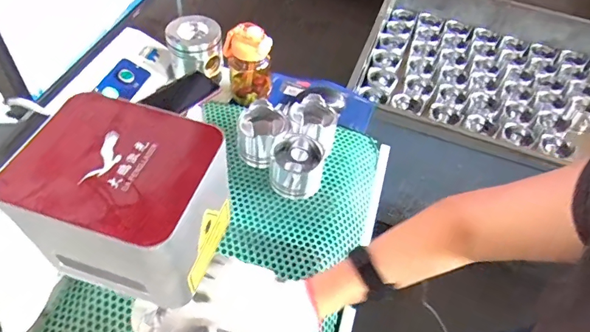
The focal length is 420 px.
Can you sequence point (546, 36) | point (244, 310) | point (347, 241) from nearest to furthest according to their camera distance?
point (244, 310)
point (347, 241)
point (546, 36)

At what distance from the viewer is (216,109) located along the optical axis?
2.896 ft

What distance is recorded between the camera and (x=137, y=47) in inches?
37.83

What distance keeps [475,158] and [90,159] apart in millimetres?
1015

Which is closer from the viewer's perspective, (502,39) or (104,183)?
(104,183)

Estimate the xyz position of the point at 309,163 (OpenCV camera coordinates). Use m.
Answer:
(0.026, -0.005, 0.760)

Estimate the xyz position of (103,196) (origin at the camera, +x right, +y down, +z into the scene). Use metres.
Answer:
(-0.115, 0.018, 0.252)

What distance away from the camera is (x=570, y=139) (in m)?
1.25

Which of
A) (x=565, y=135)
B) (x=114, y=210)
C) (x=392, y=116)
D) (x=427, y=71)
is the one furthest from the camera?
(x=427, y=71)

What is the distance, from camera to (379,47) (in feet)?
4.84

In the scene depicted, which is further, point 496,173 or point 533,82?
point 533,82

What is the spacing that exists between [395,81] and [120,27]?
0.90 meters

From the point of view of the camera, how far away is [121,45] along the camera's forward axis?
0.95 m

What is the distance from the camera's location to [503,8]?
1509 millimetres

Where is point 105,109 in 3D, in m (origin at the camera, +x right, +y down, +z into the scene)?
(-0.133, -0.040, 0.296)

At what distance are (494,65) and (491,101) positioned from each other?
0.685 feet

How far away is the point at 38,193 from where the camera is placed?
0.25m

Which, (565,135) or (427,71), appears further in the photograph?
(427,71)

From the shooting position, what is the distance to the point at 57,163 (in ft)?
0.86

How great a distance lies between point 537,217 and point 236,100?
674 mm

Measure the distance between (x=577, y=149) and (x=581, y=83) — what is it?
1.162 feet

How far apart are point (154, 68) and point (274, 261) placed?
0.54 metres

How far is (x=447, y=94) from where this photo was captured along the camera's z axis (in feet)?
4.35
